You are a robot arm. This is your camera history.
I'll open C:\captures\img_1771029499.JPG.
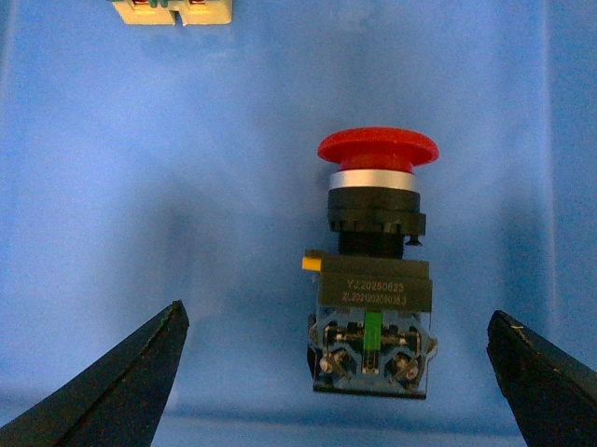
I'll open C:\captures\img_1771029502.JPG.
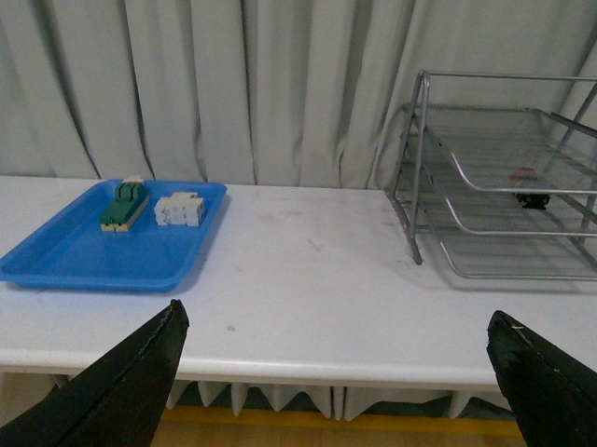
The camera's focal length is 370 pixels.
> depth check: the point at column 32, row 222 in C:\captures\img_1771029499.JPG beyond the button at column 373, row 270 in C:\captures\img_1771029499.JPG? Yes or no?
yes
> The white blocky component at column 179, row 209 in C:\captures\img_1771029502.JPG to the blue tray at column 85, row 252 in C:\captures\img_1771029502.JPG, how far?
Estimated: 16.2 cm.
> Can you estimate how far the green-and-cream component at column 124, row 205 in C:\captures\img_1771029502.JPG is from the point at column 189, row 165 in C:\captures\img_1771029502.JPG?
About 16.4 cm, straight-line.
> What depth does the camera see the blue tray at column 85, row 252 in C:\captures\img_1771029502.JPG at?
The blue tray at column 85, row 252 in C:\captures\img_1771029502.JPG sits about 58.0 cm away.
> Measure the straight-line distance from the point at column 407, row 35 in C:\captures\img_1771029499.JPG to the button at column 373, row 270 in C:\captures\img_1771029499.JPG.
Looks like 10.4 cm.
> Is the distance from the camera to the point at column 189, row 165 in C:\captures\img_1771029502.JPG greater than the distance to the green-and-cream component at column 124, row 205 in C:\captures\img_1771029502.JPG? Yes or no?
yes
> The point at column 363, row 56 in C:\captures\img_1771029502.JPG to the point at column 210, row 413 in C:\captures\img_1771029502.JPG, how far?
It comes to 95.6 cm.
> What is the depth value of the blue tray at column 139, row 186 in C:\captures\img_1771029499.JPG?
13.9 cm or so.
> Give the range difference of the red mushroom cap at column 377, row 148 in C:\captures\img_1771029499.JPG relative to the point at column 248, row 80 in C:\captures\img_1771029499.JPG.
Something like -4.1 cm.
